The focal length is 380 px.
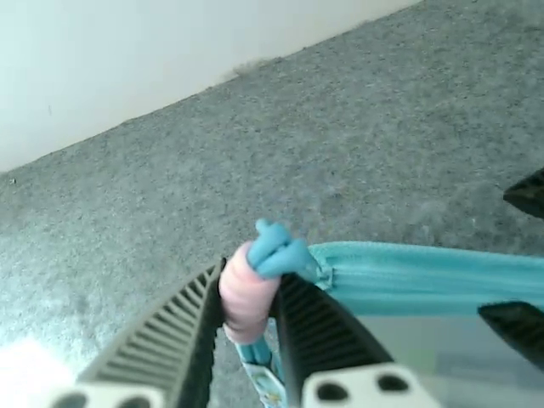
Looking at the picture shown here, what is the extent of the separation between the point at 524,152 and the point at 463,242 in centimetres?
9.6

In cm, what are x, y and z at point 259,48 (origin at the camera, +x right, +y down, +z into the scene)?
(-1.3, -17.9, 43.8)

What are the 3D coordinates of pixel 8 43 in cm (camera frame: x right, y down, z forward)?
(-24.7, -15.3, 36.0)

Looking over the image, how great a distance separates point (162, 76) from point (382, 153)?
25.6 centimetres

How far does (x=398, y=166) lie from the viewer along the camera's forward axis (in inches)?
12.62

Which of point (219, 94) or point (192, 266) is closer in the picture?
point (192, 266)

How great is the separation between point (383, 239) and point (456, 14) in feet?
0.95

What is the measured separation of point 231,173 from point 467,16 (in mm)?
304

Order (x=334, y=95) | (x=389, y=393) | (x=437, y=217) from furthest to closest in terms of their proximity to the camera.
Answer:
1. (x=334, y=95)
2. (x=437, y=217)
3. (x=389, y=393)

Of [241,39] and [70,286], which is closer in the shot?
[70,286]

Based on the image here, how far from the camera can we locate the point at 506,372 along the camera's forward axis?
216 millimetres

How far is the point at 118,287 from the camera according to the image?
1.046ft

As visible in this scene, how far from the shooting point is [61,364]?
29.0 cm

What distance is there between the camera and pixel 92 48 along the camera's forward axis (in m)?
0.39

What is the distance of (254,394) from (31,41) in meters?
0.37

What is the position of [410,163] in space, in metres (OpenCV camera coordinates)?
(0.116, -0.035, 0.319)

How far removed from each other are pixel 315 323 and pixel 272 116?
0.33m

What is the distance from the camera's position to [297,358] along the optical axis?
82mm

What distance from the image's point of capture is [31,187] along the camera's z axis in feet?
1.38

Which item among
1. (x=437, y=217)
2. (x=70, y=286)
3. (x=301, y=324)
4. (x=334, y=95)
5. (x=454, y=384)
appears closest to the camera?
(x=301, y=324)

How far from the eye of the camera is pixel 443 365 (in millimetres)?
224

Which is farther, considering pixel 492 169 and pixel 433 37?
pixel 433 37

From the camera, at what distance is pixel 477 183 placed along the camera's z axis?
0.29 metres
